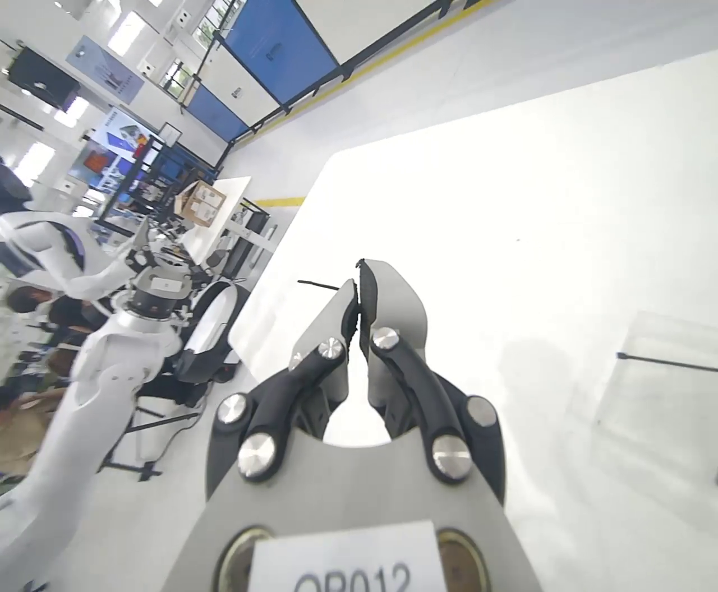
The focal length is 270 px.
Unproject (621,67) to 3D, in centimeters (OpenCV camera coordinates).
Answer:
(94.4, -78.5, 92.7)

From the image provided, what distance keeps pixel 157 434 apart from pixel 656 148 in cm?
318.7

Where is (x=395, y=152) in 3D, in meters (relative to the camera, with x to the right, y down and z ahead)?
(0.065, -0.258, 0.506)

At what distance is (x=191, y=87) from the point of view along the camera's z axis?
372.2 centimetres

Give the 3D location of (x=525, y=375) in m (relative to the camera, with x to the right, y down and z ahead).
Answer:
(0.152, 0.088, 0.238)

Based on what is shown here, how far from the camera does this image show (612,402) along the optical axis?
197mm

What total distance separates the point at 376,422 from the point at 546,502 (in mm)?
165

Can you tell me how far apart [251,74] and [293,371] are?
161.31 inches

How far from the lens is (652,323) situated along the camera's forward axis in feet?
0.664

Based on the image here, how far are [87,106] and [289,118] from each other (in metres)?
3.359

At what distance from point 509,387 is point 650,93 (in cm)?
34.0

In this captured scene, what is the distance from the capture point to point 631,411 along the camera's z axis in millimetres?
190

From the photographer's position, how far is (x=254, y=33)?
2544 millimetres

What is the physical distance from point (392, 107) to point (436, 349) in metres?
1.959

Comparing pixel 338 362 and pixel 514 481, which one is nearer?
pixel 338 362

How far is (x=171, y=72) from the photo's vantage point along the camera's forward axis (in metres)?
3.994

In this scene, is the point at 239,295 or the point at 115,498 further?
the point at 115,498

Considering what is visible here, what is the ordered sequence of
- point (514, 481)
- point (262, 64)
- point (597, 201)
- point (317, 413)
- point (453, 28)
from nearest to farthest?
point (317, 413) < point (514, 481) < point (597, 201) < point (453, 28) < point (262, 64)

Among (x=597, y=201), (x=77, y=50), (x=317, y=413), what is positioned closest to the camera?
(x=317, y=413)

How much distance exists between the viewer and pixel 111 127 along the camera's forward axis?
3700 millimetres

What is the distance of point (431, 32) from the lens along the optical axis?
1784mm

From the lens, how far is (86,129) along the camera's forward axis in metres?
3.801

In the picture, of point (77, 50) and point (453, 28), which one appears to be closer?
point (453, 28)
